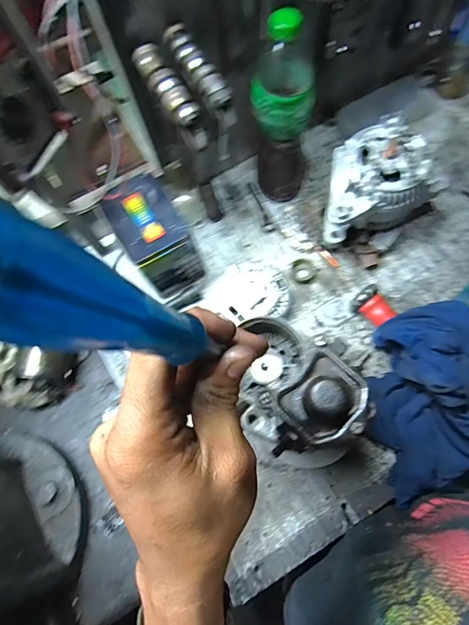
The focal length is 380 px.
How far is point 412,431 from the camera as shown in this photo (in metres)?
0.470

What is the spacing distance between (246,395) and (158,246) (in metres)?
0.256

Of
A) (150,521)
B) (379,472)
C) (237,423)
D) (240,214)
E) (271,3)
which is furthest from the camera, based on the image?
(240,214)

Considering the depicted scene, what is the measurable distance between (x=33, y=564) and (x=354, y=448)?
1.383 feet

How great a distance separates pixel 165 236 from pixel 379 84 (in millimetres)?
519

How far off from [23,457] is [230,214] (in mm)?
488

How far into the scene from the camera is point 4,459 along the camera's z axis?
0.529 m

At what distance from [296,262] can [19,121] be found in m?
0.387

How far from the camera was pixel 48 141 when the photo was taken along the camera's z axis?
1.400ft

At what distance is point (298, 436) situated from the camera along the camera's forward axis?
0.265m

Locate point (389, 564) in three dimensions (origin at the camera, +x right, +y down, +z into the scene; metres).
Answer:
(0.151, 0.245, 0.349)

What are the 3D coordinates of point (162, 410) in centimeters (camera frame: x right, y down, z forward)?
(-3.1, 4.3, 16.6)

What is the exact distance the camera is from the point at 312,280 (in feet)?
1.992

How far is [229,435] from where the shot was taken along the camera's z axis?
0.185 meters

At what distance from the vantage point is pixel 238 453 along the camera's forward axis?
0.181 metres

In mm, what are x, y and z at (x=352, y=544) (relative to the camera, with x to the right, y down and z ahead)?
(140, 273, 426)

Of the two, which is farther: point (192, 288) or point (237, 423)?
point (192, 288)

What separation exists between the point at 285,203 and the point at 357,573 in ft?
1.740

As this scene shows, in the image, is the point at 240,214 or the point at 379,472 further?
the point at 240,214

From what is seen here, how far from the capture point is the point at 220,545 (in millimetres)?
176

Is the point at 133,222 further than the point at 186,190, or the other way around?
the point at 186,190

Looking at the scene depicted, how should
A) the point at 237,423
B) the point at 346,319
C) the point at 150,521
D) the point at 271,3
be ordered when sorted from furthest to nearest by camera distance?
1. the point at 346,319
2. the point at 271,3
3. the point at 237,423
4. the point at 150,521

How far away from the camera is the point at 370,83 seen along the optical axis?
0.709 meters
